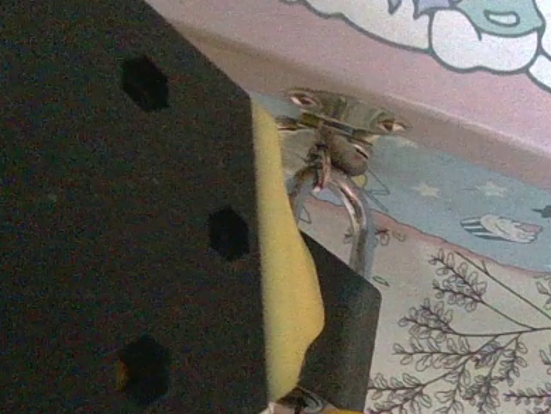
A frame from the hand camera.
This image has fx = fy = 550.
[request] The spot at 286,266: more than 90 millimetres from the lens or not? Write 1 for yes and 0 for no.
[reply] 0
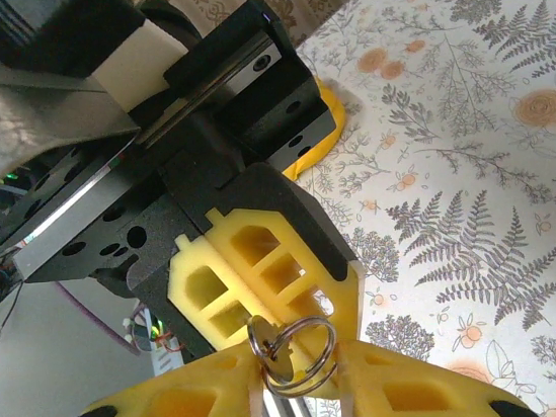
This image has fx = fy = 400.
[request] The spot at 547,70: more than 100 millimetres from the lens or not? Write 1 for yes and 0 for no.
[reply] 1
